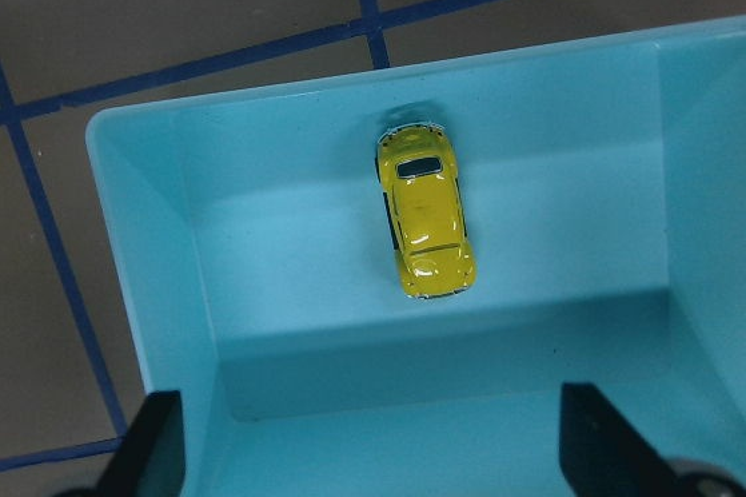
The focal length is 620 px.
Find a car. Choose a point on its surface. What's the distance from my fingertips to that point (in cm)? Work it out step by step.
Where the fingertips would meet: at (368, 404), depth ≈ 16.0 cm
Car: at (415, 156), depth ≈ 35.7 cm
Ahead = object depth - fingertip depth = 35.7 - 16.0 = 19.7 cm
Right of the fingertips ≈ 4.0 cm
Down from the fingertips ≈ -6.9 cm
Straight-line distance = √(ahead² + right² + down²) = √(19.7² + 4.0² + (-6.9)²) = 21.3 cm
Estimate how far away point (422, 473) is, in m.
0.370
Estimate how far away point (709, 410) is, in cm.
36.5
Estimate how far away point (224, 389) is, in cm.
42.7
